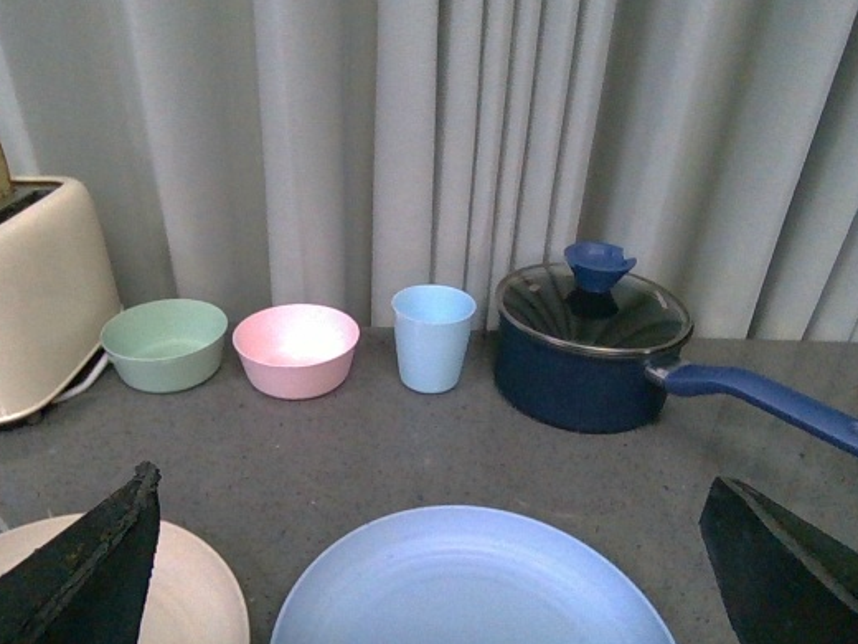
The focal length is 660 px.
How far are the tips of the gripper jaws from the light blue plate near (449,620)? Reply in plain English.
It measures 13.2 inches.

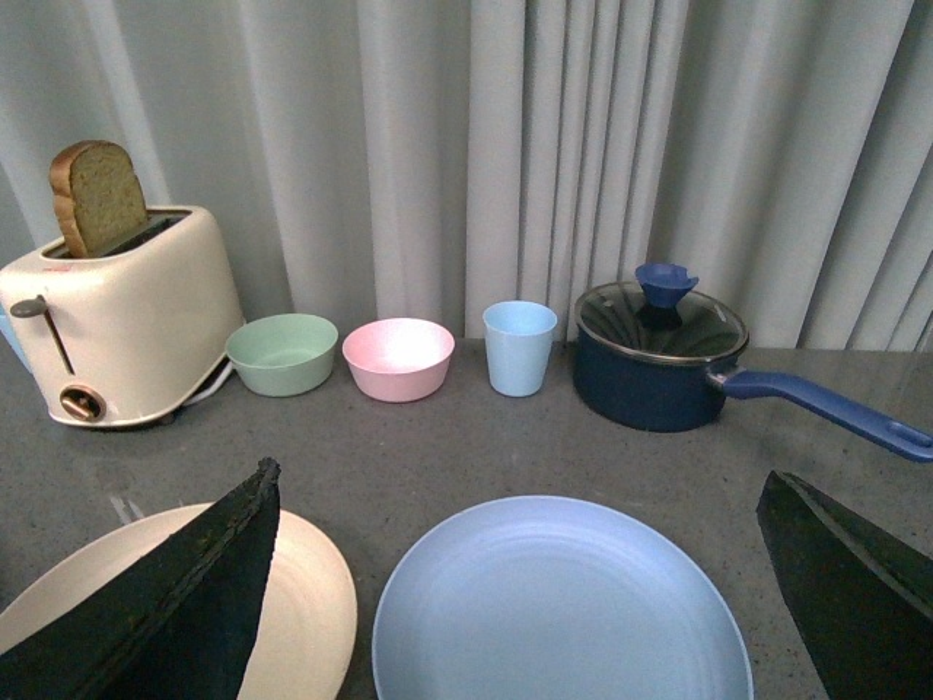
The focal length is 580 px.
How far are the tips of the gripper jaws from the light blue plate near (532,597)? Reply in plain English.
It measures 13.2 inches.

